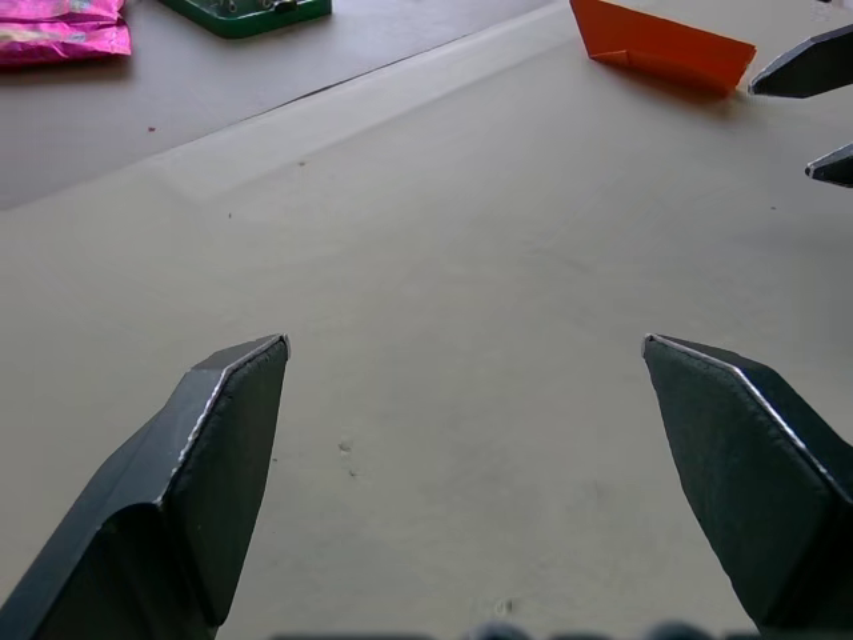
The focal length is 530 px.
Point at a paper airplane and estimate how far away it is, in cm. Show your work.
Pixel: (629, 39)
Endpoints: (579, 25), (744, 72)
Span in the image = sqrt((744 - 579)**2 + (72 - 25)**2) = 172 px
Real span ~ 12.3 cm
Distance from the camera = focal length * real span / span in the image = 530 * 12.3 / 172 = 37.9 cm
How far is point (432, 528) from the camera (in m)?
0.166
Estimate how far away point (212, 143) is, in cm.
30.0
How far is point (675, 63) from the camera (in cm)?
37.3
